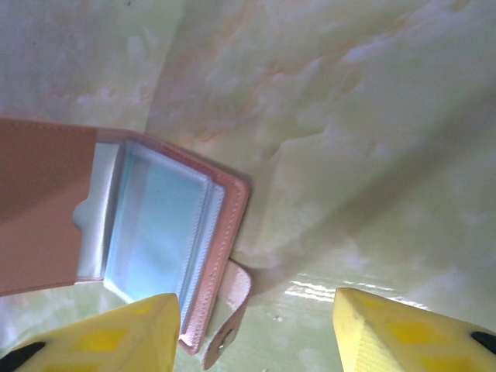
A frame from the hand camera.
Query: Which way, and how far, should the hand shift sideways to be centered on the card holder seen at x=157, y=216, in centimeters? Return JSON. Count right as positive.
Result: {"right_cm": -5.3}
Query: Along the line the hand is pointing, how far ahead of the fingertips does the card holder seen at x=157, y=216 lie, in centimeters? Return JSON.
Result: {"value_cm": 7.5}
